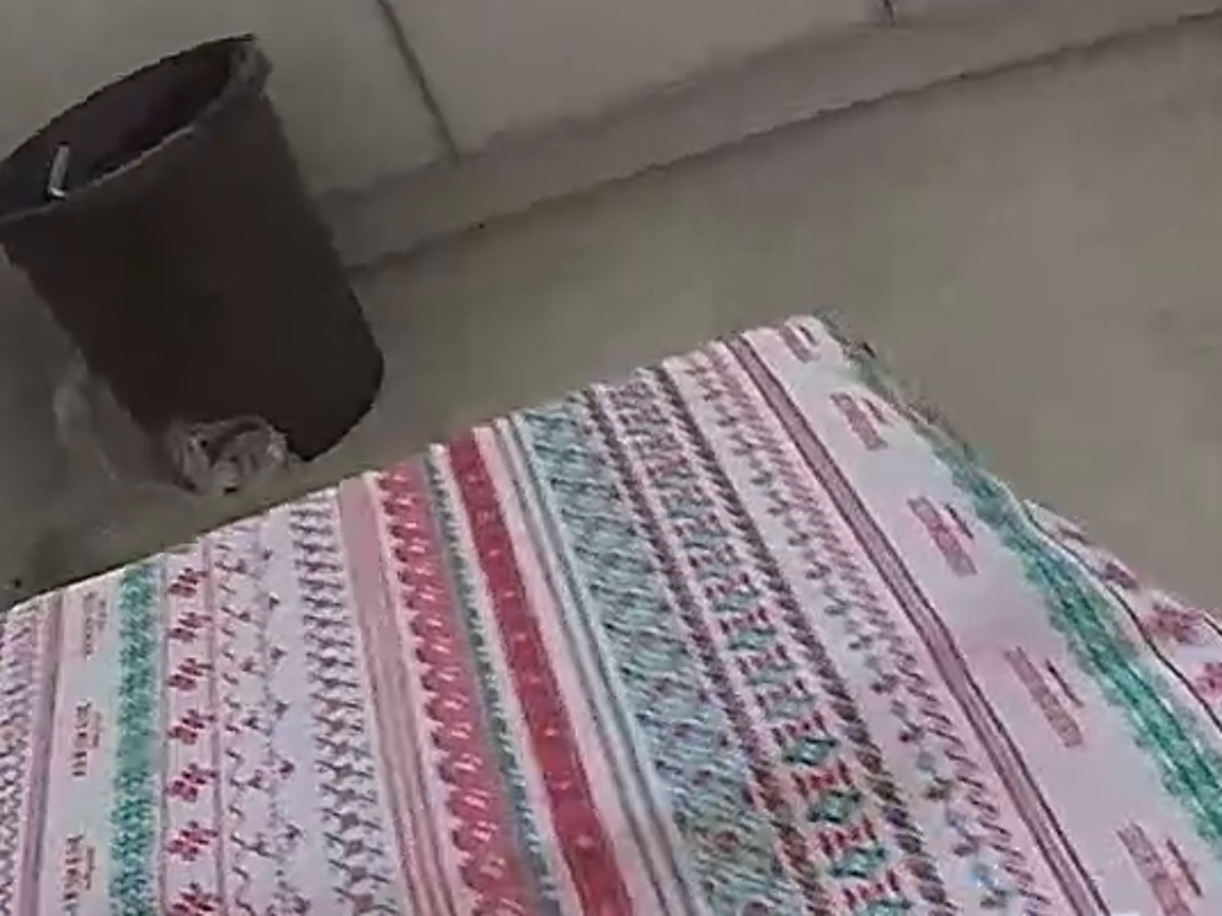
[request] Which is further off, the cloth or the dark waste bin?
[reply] dark waste bin
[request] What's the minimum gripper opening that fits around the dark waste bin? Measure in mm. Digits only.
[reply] 212
